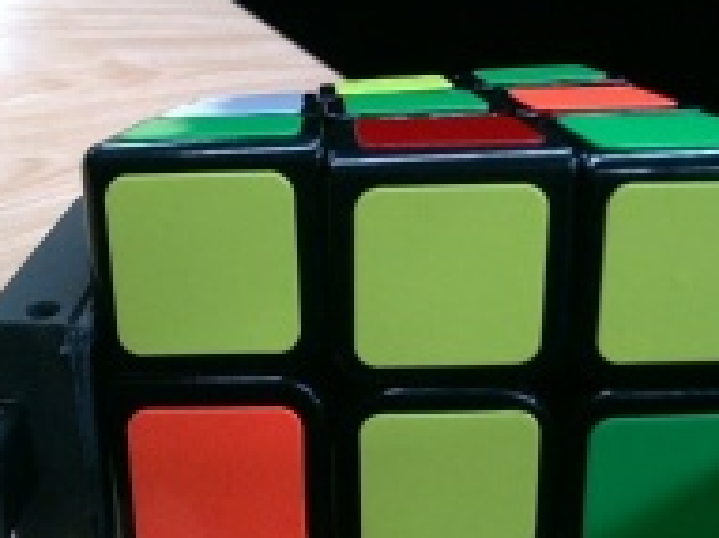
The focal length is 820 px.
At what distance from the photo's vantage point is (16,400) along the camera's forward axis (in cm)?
7.4

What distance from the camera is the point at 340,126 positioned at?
0.077 metres

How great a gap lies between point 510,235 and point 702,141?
1.9 centimetres

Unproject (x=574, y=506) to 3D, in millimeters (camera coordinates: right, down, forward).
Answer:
(19, 22, 77)

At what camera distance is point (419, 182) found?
0.222 ft

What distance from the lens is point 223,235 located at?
7.0 cm

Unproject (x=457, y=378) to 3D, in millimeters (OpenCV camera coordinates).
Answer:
(9, 10, 73)

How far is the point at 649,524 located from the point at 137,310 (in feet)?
0.166

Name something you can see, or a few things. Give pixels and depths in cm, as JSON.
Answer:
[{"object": "cube", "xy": [449, 374], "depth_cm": 7.3}]

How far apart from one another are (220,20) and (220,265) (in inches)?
21.51

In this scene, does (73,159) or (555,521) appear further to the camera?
(73,159)

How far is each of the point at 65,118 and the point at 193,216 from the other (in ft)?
1.125

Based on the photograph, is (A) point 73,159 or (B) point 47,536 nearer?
(B) point 47,536

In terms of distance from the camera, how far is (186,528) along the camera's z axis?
79mm

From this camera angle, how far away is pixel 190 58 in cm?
50.1

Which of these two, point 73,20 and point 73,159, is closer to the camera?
point 73,159

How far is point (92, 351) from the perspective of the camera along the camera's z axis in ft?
0.243

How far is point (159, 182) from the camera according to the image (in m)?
0.068
